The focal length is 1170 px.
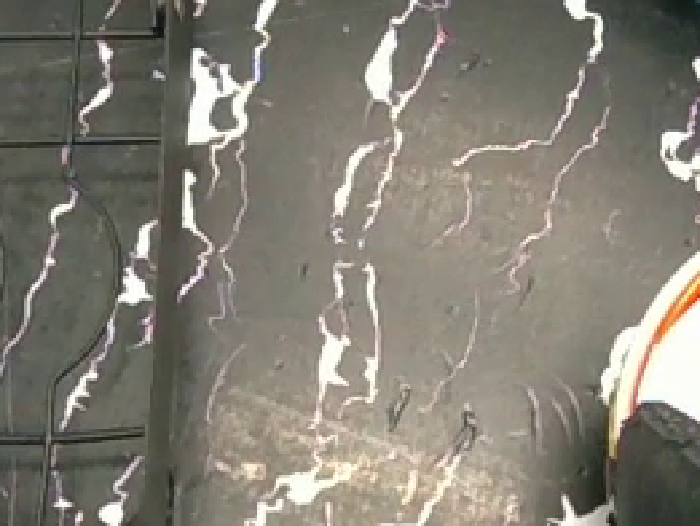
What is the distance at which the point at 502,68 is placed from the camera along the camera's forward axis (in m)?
0.39

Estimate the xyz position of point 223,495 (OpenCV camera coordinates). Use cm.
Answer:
(-3.7, 6.9, 34.2)

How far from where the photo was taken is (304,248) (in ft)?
1.21

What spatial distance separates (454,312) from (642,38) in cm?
11.6

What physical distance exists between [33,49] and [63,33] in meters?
0.01

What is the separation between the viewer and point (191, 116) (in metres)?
0.38

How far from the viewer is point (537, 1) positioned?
396 millimetres

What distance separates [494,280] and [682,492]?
244 millimetres

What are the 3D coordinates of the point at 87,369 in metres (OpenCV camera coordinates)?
(-0.080, 0.032, 0.354)

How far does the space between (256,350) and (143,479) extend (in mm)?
51

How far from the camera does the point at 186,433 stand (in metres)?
0.35

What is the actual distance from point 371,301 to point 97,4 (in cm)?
14.0

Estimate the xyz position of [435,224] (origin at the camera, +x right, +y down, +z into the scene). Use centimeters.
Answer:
(2.7, -1.2, 37.0)

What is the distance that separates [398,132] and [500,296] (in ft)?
0.21

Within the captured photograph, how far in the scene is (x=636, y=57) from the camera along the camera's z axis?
0.39 m

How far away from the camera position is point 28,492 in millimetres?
342

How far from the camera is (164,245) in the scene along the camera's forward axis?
0.37 meters

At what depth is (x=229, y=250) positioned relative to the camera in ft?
1.20
